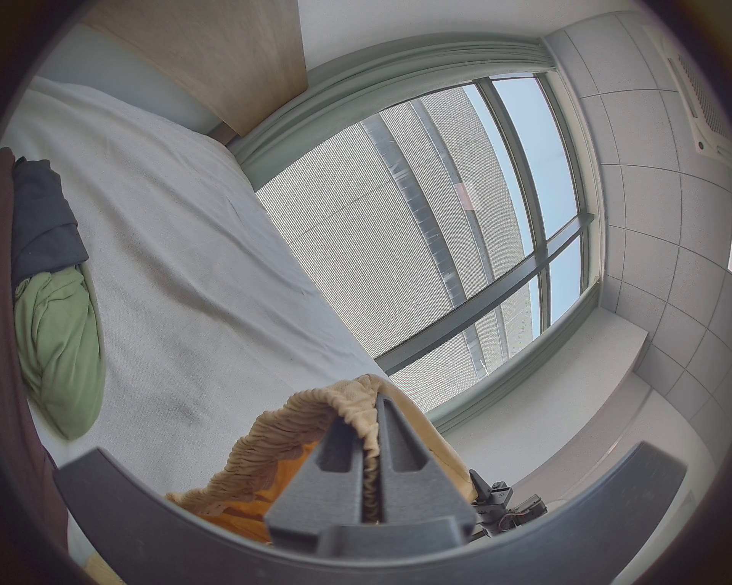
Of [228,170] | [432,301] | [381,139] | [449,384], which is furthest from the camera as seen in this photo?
[449,384]

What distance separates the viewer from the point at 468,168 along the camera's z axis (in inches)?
41.14

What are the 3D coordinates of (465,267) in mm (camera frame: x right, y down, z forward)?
(700, -184, 1292)

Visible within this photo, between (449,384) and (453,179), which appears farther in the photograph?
(449,384)

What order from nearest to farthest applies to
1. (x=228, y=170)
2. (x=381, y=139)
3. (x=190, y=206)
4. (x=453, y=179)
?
(x=190, y=206) → (x=228, y=170) → (x=381, y=139) → (x=453, y=179)

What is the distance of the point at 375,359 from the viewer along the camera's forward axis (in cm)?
144.2

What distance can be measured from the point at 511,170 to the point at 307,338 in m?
1.692

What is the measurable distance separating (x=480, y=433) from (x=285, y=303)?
2084 millimetres

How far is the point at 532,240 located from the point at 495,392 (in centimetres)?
141.5

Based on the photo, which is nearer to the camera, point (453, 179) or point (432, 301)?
point (453, 179)

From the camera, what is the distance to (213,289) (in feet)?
0.955

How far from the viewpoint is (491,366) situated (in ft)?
5.252

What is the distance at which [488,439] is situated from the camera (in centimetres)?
139.1

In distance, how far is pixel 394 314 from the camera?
4.313ft

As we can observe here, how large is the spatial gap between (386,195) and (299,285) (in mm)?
691

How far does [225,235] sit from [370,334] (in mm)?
1088

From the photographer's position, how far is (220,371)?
0.227 m

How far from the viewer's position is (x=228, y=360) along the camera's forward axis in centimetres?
25.1

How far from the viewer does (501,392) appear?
5.103 ft

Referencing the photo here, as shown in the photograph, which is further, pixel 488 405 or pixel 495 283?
pixel 488 405

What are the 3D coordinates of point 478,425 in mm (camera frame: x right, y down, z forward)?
(1104, 1295, 1547)

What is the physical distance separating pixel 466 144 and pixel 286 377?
4.928 feet

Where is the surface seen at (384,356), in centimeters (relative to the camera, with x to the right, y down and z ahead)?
(14.4, 46.7, 142.5)
